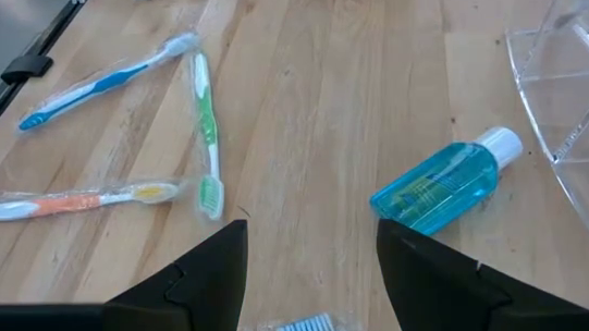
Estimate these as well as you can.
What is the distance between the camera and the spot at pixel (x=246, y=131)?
27.1cm.
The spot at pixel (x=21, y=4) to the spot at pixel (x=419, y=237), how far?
317.5cm.
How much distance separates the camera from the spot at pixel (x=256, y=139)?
26.4cm.
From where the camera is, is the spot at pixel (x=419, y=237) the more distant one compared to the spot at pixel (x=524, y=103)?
No.
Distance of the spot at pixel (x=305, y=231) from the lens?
21.6cm.
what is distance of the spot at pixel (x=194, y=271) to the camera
6.9cm.
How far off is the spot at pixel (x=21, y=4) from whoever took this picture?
234.8cm.
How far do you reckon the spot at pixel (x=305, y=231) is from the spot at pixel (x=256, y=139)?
8.4cm.
